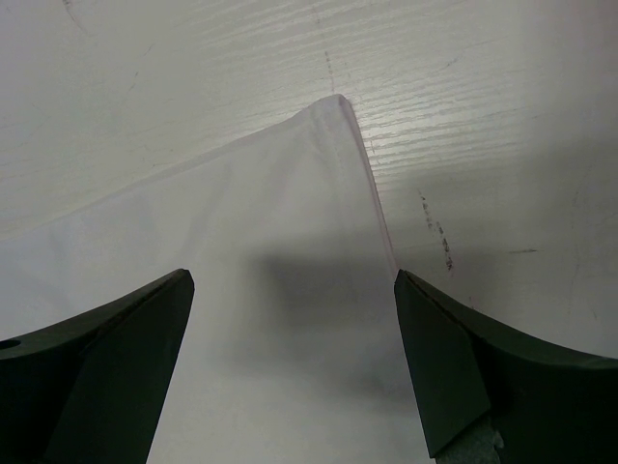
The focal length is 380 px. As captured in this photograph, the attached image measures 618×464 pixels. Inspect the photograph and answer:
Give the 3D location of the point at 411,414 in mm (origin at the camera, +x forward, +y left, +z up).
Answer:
(189, -52, -89)

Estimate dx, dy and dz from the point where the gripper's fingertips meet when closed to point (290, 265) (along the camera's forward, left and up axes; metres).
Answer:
(0.043, 0.003, 0.003)

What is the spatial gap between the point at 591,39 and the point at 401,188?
0.09 m

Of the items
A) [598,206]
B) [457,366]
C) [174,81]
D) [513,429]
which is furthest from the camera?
[174,81]

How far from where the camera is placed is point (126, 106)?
20.1 cm

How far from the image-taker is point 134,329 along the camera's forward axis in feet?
0.33

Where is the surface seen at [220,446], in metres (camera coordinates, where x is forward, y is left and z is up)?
(0.223, 0.053, -0.124)

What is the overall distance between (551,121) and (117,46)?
211 millimetres

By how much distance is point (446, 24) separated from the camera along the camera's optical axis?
0.512 feet

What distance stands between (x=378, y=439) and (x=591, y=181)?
6.18 inches

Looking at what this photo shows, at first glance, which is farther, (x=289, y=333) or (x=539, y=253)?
(x=289, y=333)

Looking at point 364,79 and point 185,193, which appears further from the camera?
point 185,193

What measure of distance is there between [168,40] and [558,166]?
19.0 centimetres

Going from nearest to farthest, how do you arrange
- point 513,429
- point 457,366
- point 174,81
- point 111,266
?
point 513,429
point 457,366
point 174,81
point 111,266

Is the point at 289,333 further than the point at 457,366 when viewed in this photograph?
Yes

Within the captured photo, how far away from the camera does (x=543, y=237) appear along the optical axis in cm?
16.1

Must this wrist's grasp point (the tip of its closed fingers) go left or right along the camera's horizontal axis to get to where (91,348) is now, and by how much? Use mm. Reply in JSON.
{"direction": "left", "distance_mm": 41}

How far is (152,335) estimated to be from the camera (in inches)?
4.42

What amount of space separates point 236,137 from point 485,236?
0.414 feet

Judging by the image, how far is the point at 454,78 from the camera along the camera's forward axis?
15.9 centimetres

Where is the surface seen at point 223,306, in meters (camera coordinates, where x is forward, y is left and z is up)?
(0.206, 0.047, -0.038)

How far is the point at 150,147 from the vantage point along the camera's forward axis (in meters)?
0.20

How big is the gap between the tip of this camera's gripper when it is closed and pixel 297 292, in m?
0.05

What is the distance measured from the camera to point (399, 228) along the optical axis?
0.17 meters

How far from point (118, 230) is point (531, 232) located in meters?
0.21

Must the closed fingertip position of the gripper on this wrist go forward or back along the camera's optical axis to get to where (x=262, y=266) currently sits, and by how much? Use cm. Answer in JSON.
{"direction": "forward", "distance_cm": 4.7}

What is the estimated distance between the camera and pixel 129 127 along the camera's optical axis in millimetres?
202
